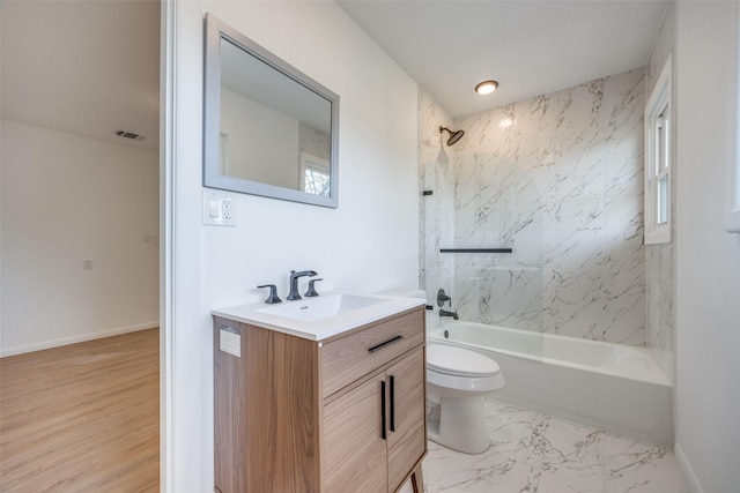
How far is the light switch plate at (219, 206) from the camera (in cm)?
108.9
